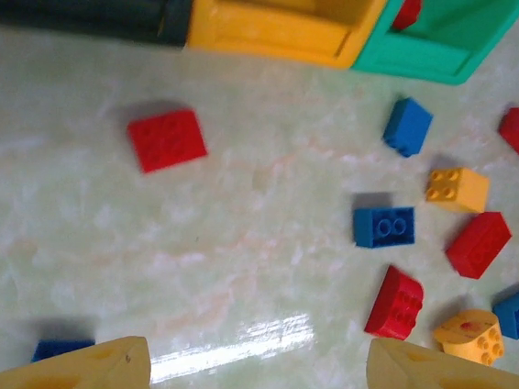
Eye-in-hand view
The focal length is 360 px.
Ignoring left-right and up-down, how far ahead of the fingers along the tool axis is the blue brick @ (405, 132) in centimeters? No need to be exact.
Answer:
24 centimeters
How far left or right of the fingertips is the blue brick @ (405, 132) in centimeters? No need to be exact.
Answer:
12 centimeters to the right
